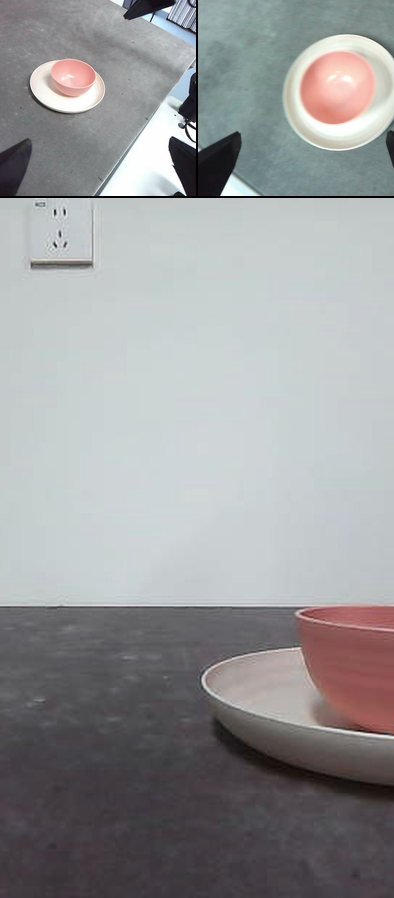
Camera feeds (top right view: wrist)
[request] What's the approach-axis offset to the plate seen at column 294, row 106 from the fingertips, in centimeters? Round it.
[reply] Projected onto the approach axis, the distance from the fingertips to the plate seen at column 294, row 106 comes to 23 cm.
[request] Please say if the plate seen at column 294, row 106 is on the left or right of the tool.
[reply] To center on the plate seen at column 294, row 106, the arm must translate left.
